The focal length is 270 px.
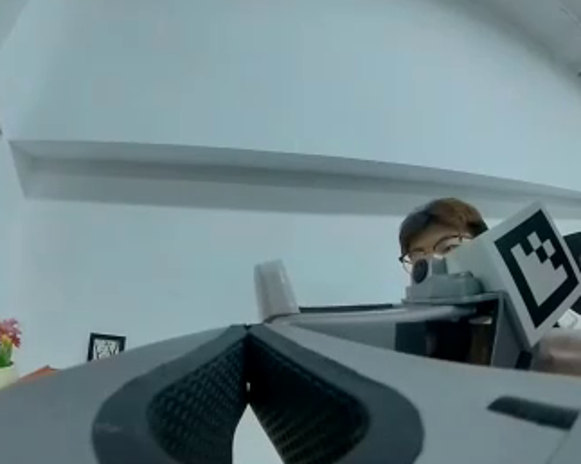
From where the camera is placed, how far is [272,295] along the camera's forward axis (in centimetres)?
14.7

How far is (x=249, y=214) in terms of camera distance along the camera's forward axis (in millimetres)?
916

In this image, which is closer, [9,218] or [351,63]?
[9,218]

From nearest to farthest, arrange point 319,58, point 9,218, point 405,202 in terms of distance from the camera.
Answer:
point 9,218 < point 319,58 < point 405,202

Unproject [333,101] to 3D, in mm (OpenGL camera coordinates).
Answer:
(166, 461, -910)

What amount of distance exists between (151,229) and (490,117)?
5.462 ft

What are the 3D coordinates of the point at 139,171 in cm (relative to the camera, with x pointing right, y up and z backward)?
(-51.5, 20.0, -82.1)

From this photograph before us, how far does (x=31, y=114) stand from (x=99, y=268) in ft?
1.868

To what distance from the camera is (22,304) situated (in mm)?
625

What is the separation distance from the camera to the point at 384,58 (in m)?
1.056

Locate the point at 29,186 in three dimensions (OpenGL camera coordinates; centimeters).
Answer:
(-90.9, 13.5, -68.1)

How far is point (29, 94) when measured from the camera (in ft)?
1.902

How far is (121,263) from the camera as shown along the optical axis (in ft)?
2.492

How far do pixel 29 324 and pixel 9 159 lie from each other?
21.64 inches

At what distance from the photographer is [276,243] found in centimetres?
92.7

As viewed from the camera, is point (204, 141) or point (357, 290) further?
point (357, 290)

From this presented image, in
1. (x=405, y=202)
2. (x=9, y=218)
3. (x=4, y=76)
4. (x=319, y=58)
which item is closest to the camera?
(x=4, y=76)

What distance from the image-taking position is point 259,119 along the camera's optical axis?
0.808 meters

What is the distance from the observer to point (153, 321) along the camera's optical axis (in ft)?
2.507

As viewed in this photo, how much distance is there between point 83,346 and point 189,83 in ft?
3.025

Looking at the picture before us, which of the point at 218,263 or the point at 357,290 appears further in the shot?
the point at 357,290

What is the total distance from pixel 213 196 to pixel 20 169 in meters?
0.692

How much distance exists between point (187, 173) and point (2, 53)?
29.11 inches
